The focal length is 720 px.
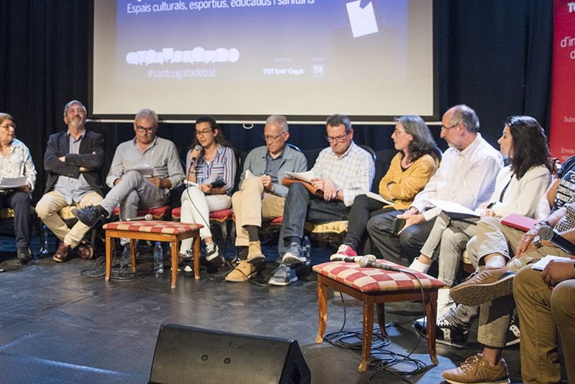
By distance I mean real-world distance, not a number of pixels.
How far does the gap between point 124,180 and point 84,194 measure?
417 mm

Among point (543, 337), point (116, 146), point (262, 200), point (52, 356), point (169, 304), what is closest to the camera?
point (543, 337)

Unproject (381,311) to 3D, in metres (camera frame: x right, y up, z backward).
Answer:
(0.42, -0.54, -3.46)

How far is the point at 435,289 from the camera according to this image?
3.13 m

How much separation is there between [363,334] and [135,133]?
356 cm

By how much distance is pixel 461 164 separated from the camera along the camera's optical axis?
4.26 metres

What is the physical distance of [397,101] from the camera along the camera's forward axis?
5296mm

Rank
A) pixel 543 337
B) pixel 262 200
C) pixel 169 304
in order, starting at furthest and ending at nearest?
pixel 262 200 → pixel 169 304 → pixel 543 337

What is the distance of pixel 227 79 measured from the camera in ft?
18.4

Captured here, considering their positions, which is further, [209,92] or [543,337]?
[209,92]

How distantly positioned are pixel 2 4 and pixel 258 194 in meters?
3.64

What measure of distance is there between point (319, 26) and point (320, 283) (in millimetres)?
2532

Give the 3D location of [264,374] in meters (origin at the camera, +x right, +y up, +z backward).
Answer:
(-0.07, -0.48, -1.97)

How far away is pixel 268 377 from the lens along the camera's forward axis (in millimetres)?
1966

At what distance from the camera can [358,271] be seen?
321cm

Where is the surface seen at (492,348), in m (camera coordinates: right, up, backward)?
(0.77, -0.59, -2.92)

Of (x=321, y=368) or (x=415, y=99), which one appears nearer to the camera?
(x=321, y=368)

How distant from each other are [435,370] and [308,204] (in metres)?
1.93

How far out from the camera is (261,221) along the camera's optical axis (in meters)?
4.95

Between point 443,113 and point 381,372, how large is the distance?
9.07 feet

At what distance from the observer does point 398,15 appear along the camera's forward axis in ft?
17.1

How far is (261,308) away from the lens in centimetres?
403
